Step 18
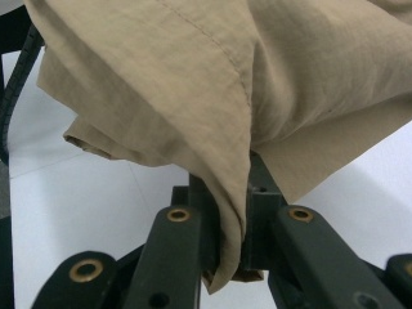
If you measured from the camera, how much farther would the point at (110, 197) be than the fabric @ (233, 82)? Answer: Estimated 167 millimetres.
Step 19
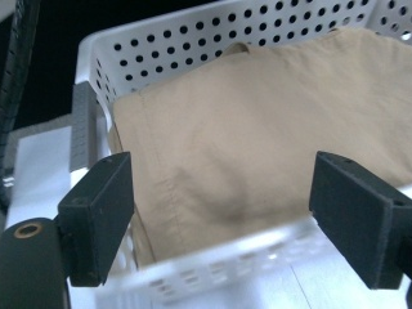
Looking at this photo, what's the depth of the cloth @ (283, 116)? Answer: Looks like 224 millimetres.
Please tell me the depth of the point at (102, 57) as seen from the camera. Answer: Depth: 246 millimetres.
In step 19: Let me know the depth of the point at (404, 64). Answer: It's roughly 233 millimetres from the lens.
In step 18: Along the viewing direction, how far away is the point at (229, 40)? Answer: Maybe 78 millimetres.
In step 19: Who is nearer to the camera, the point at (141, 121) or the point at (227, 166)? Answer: The point at (227, 166), I think.
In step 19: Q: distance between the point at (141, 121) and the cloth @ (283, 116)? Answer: approx 118 millimetres
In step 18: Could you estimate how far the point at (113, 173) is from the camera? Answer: Roughly 262 millimetres from the viewpoint.
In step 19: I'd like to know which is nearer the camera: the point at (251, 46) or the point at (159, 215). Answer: Pretty sure it's the point at (159, 215).
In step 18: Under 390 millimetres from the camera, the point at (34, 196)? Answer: yes
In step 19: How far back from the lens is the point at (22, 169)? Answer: Looks like 251 millimetres.
